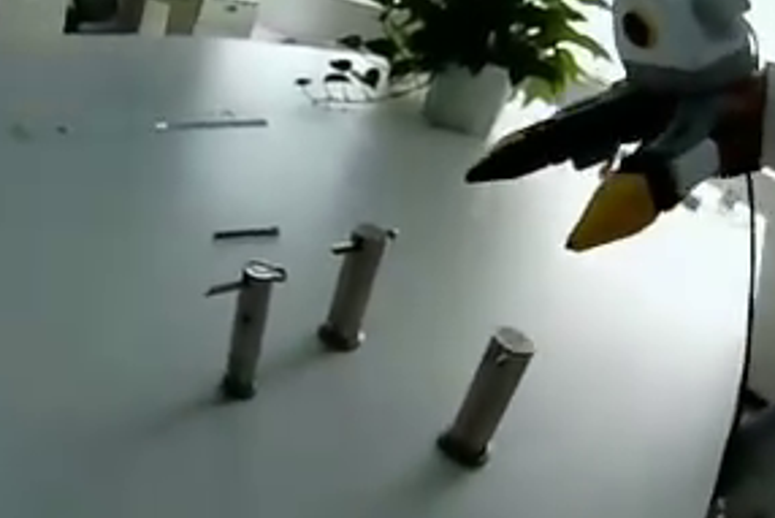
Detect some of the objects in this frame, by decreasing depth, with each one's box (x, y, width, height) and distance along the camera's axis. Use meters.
1. metal cylinder: [320, 222, 76, 131]; 0.283 m
2. metal cylinder: [436, 328, 101, 138]; 0.234 m
3. small metal rod: [209, 260, 78, 139]; 0.223 m

